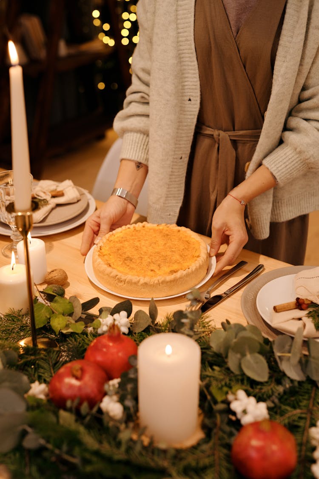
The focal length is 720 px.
Operator: Longest side of the gold candlestick holder @ <24, 231> — how long? No need to be exact. Tell me briefly.
Robot: 0.2 m or so.
Operator: Give the depth of the silver knife @ <231, 290> relative to the camera. No need to be exact. Answer in a sentence.
Robot: I'd say 1.4 m.
Operator: The golden pie crust, length end to end? No need to be exact. Tell me briefly.
Robot: Best guess, 0.2 m.
Operator: What's farther from the viewpoint: the gold candlestick holder @ <24, 231> or the golden pie crust? Answer in a sentence.
Robot: That's the golden pie crust.
Operator: i need the depth for the white dinner plate @ <98, 284>
No need to be exact. Tell me briefly.
Robot: Somewhere near 1.4 m.
